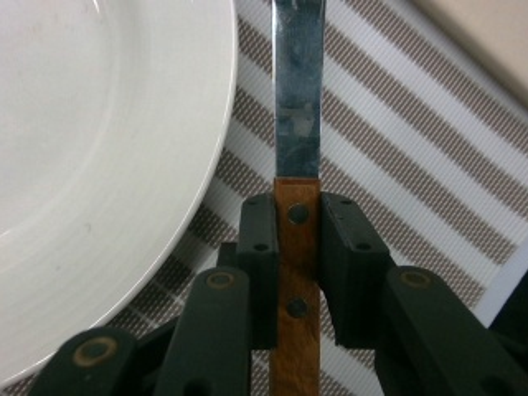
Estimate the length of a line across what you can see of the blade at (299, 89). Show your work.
Actual size ≈ 1.1 cm
Edges: (276, 89), (320, 89)
Size in the image = 320 − 276 = 44 px
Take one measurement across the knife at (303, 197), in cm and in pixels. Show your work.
Actual size ≈ 1.1 cm
Edges: (275, 197), (320, 197)
Size in the image = 320 − 275 = 45 px
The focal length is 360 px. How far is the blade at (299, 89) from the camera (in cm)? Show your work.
Distance from the camera = focal length × actual size / size in the image = 360 × 1.1 / 44 = 9.0 cm
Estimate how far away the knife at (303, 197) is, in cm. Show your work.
Distance from the camera = focal length × actual size / size in the image = 360 × 1.1 / 45 = 8.8 cm
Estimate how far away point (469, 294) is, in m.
0.155
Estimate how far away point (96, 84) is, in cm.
13.4
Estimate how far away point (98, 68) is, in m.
0.134
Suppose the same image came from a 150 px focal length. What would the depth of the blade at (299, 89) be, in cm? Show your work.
Distance from the camera = focal length × actual size / size in the image = 150 × 1.1 / 44 = 3.8 cm
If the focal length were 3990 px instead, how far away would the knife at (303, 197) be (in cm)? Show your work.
Distance from the camera = focal length × actual size / size in the image = 3990 × 1.1 / 45 = 97.5 cm
